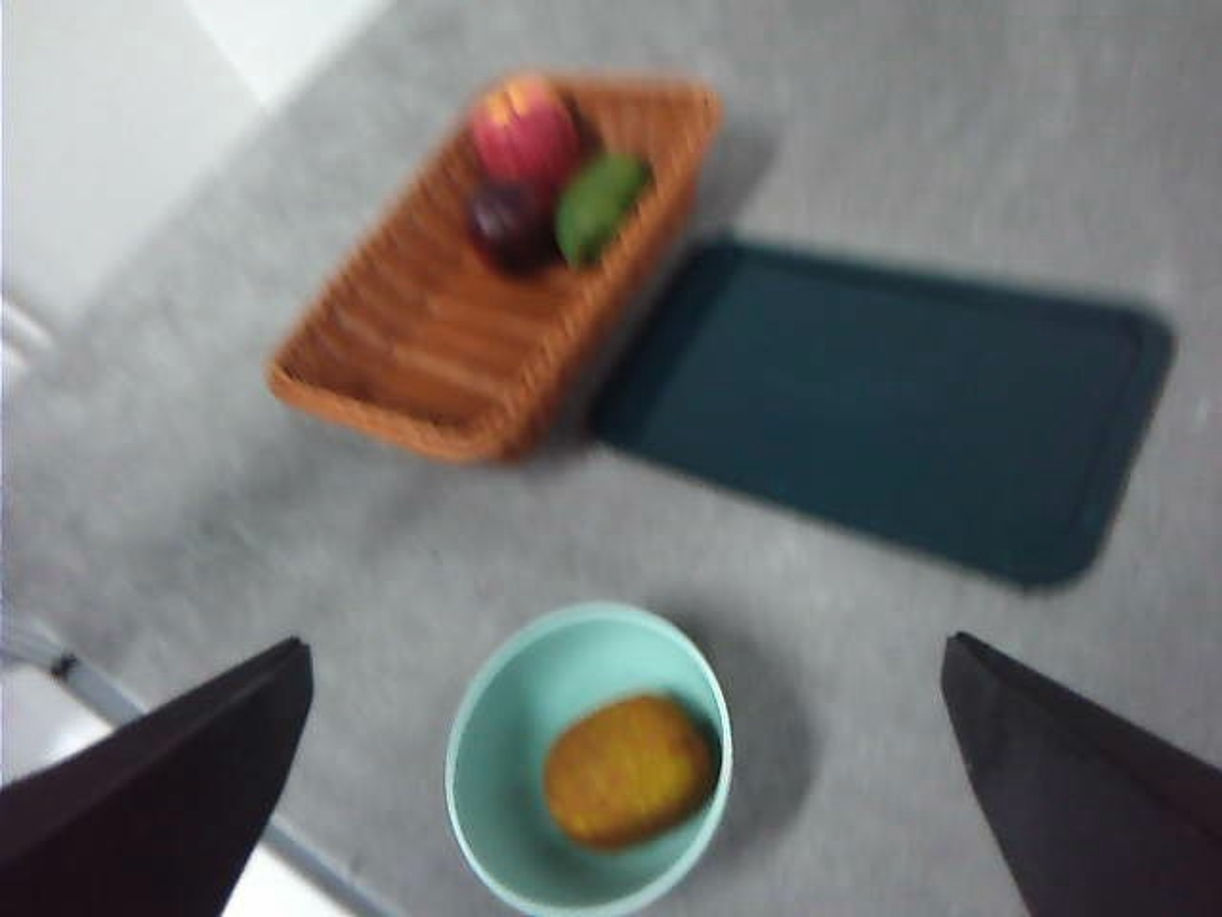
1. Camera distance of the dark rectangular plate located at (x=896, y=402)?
0.439 meters
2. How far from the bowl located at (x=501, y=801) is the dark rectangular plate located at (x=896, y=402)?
0.269 meters
